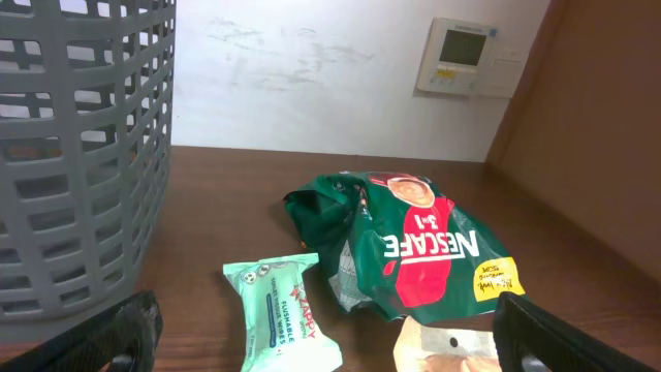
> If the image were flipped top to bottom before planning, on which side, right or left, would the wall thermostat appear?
right
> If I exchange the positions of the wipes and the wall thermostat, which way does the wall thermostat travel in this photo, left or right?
left
